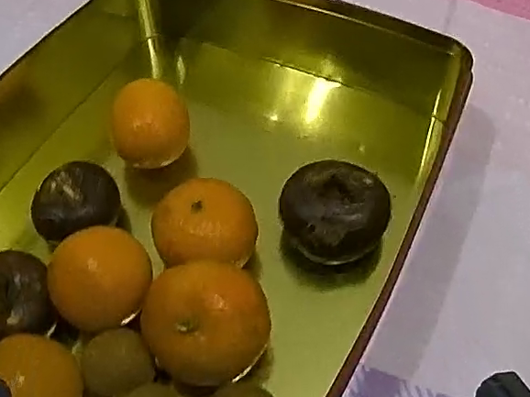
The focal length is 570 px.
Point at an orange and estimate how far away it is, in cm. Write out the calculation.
Position in the image: (204, 315)
Endpoints: (141, 324), (270, 324)
Size in the image = 270 - 141 = 129 px
True size ≈ 4.1 cm
Distance = focal length · true size / size in the image = 570 · 4.1 / 129 = 18.1 cm
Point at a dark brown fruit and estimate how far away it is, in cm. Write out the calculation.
Position in the image: (331, 204)
Endpoints: (279, 212), (391, 212)
Size in the image = 391 - 279 = 112 px
True size ≈ 4.1 cm
Distance = focal length · true size / size in the image = 570 · 4.1 / 112 = 20.9 cm
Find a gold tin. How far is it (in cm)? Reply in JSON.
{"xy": [285, 80], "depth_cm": 27.6}
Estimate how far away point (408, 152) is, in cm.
24.6
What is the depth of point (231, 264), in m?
0.183
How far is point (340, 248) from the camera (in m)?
0.200
